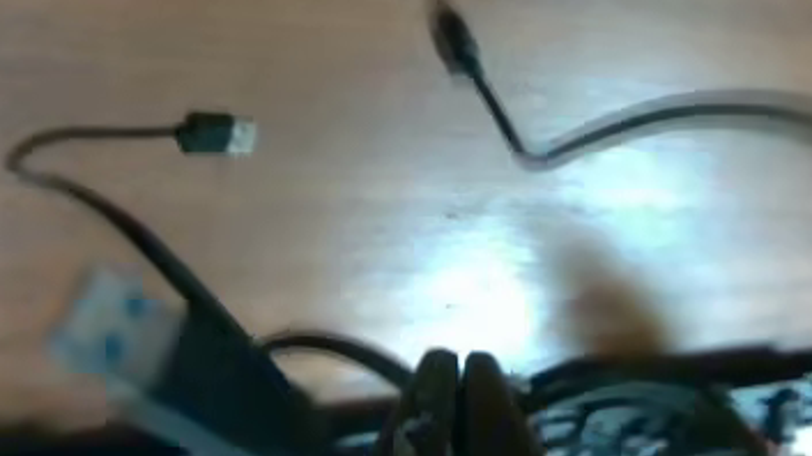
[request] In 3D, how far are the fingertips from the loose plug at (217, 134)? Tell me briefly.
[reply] Around 11.6 inches, I'd say.
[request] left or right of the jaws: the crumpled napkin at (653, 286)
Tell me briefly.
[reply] I don't see any crumpled napkin in this image.
